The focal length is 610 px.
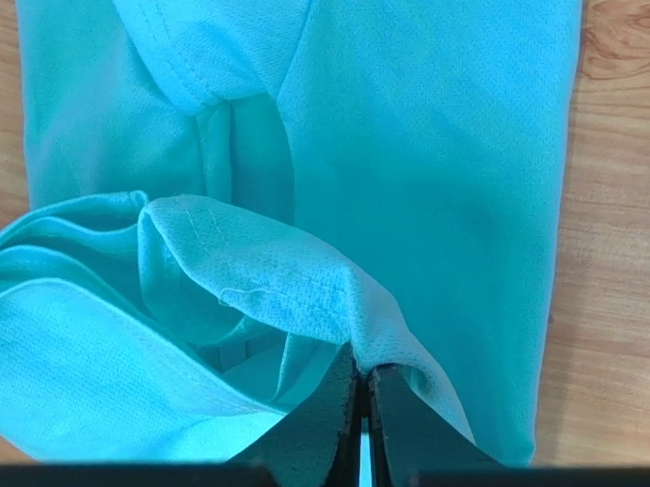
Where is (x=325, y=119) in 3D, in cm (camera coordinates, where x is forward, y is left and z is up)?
(24.1, -0.1, 4.8)

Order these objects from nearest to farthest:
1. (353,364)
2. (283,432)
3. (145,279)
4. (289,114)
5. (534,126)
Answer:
1. (283,432)
2. (353,364)
3. (145,279)
4. (534,126)
5. (289,114)

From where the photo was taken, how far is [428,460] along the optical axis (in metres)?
0.077

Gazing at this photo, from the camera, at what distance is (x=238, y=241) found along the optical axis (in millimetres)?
164

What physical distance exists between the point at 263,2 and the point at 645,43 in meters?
0.139

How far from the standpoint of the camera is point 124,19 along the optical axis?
0.803ft

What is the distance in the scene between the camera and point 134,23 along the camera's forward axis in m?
0.243

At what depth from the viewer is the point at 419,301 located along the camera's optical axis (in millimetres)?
242

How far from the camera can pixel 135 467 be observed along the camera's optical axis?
0.034 m

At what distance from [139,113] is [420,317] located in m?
0.142

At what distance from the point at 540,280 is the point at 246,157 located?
0.422 feet

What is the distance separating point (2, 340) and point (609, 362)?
0.220 meters

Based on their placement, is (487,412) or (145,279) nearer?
(145,279)

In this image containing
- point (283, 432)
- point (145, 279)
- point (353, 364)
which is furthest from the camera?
point (145, 279)

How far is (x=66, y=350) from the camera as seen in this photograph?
0.677ft

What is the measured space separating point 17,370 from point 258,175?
115 millimetres

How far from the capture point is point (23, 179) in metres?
0.306

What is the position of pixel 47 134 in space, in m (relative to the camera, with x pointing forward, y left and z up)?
(0.279, 0.122, 0.047)

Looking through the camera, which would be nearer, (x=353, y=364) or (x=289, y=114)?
(x=353, y=364)

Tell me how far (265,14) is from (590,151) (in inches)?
5.18

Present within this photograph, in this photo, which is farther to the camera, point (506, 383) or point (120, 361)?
point (506, 383)

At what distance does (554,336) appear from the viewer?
0.232 metres

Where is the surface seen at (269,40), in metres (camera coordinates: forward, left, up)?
(0.237, 0.021, 0.077)
